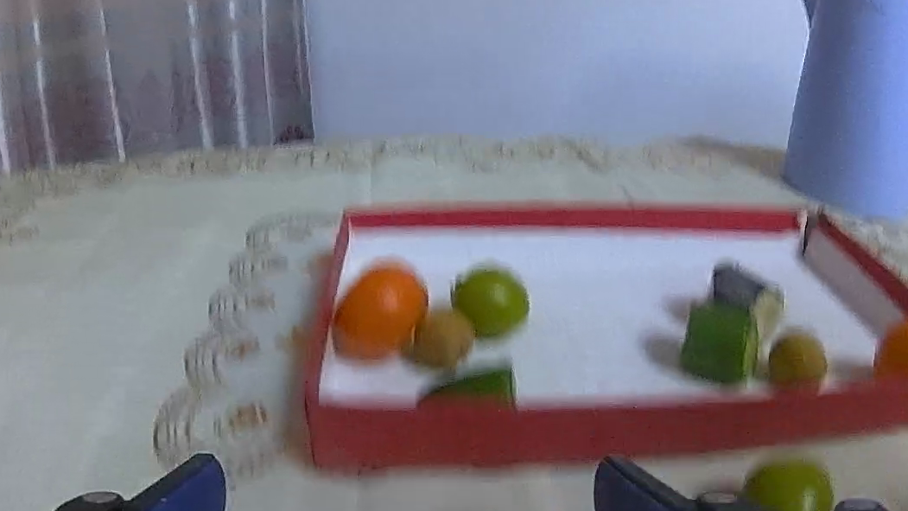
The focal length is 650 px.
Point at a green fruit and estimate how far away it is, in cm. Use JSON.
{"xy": [489, 298], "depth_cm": 29.5}
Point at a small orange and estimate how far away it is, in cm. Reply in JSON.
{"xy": [378, 314], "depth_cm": 27.4}
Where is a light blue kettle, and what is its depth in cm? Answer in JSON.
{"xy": [863, 146], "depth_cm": 48.3}
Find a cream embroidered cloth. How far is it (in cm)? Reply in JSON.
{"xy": [52, 337], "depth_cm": 31.9}
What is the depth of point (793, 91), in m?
1.01
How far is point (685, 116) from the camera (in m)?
1.11
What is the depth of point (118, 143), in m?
0.92
